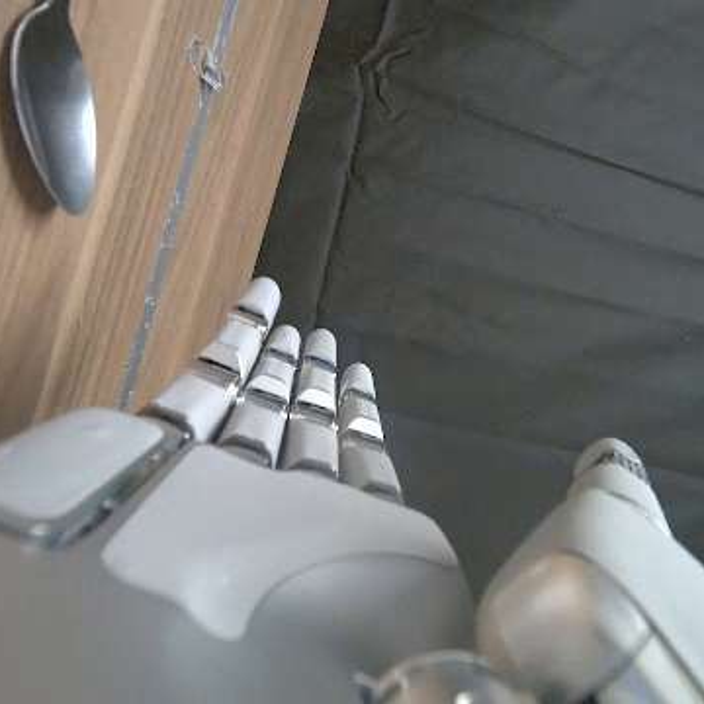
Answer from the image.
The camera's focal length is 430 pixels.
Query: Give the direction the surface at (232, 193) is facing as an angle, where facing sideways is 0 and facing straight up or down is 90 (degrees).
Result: 90 deg
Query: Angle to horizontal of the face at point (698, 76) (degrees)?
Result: 87 deg
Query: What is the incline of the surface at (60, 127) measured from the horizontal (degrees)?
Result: 11 deg
